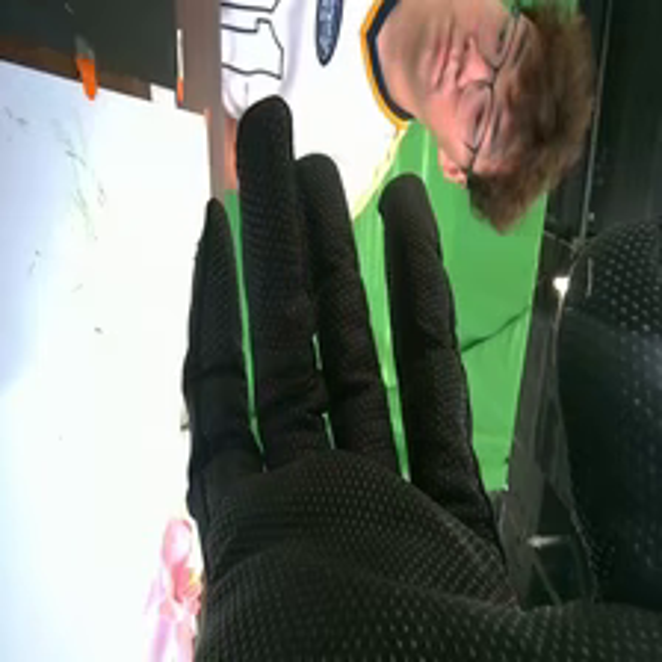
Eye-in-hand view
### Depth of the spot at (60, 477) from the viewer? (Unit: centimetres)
Looks like 17.5 centimeters.

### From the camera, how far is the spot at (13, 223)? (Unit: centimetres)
About 14.7 centimeters.

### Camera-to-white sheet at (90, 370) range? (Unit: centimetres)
The white sheet at (90, 370) sits about 19.3 centimeters away.

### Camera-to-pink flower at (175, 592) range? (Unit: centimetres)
Its depth is about 29.6 centimeters.

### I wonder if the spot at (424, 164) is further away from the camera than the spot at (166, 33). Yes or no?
Yes.

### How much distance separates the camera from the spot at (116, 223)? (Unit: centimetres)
Its depth is about 21.1 centimeters.

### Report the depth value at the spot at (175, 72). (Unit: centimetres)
It's about 28.8 centimeters away.

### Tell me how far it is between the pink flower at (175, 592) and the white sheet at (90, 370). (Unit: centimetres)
Close to 15.8 centimeters.

